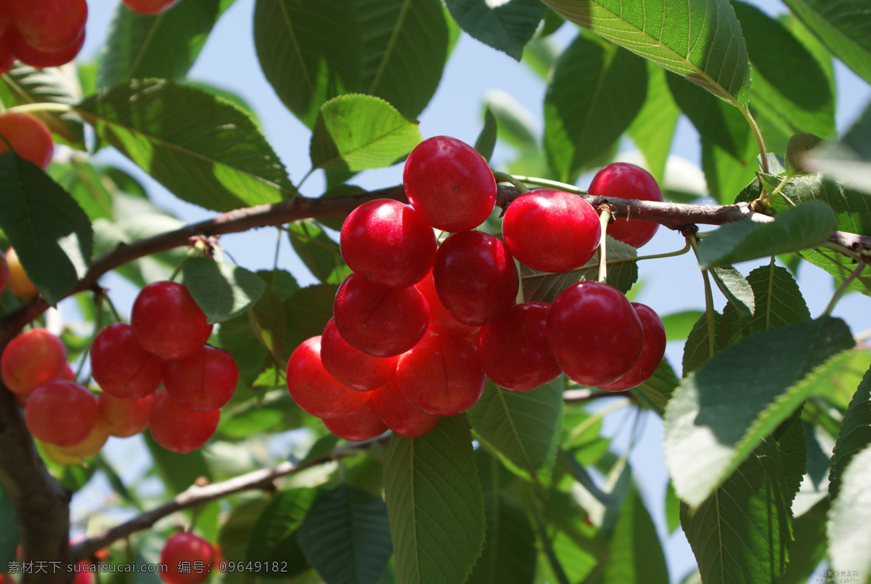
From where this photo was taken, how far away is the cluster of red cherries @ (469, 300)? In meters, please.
~0.178 m
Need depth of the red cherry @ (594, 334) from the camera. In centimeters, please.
~16.4 cm
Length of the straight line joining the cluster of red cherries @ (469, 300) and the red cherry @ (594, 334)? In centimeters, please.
~2.6 cm
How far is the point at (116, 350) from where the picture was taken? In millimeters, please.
~243 mm
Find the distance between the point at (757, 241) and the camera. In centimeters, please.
~15.2 cm
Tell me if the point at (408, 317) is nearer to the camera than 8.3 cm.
no
